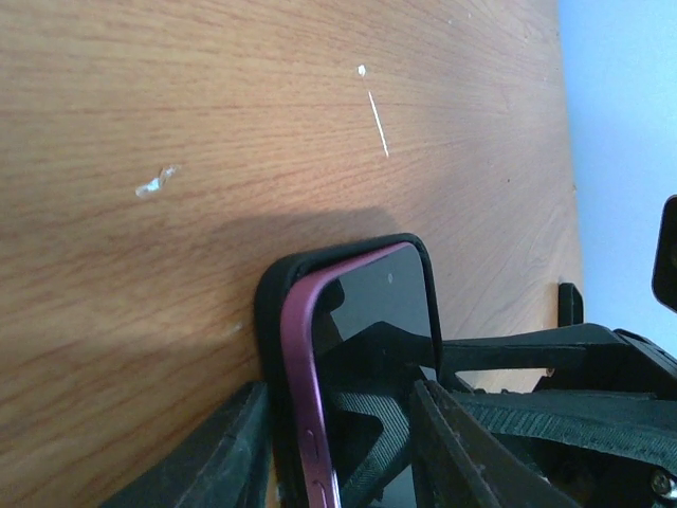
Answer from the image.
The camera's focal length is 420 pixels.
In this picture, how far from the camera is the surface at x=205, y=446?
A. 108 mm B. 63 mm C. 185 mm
B

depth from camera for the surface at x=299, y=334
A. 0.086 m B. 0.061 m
A

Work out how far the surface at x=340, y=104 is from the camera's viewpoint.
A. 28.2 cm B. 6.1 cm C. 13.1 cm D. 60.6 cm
C

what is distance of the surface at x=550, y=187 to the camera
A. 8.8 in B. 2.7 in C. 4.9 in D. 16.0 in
D

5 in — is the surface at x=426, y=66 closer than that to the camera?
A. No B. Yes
A

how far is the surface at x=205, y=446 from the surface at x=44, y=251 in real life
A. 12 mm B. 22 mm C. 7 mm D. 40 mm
D

